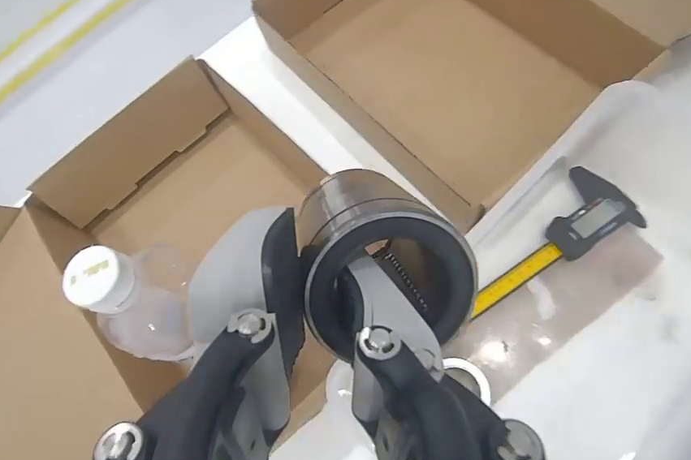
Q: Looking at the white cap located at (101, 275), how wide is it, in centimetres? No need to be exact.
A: About 3 cm
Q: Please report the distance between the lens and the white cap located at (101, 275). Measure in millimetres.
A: About 178 mm
